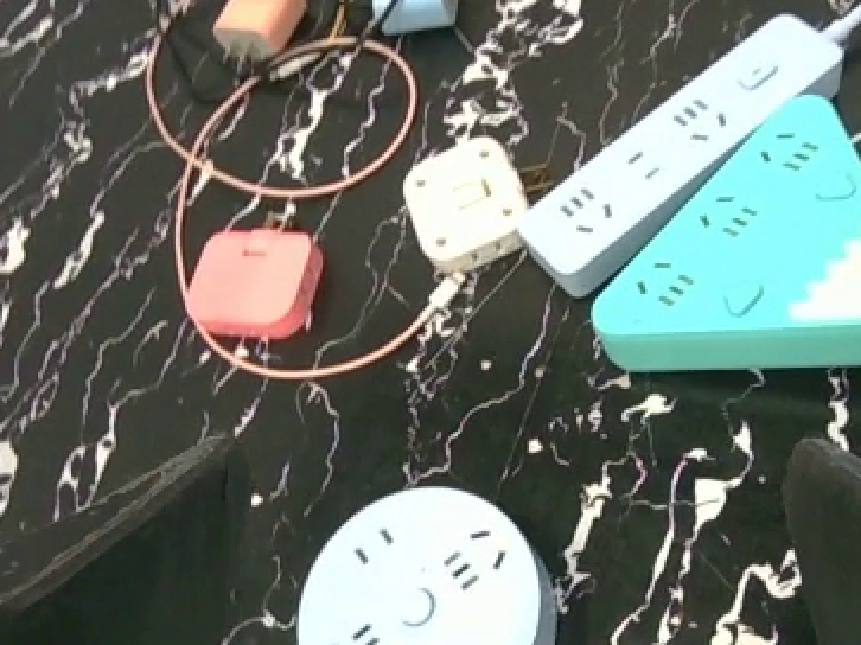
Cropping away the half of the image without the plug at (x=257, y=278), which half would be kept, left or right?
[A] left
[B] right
A
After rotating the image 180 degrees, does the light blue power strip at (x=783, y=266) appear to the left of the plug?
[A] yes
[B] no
A
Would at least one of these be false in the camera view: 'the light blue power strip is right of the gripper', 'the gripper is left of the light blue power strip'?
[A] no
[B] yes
A
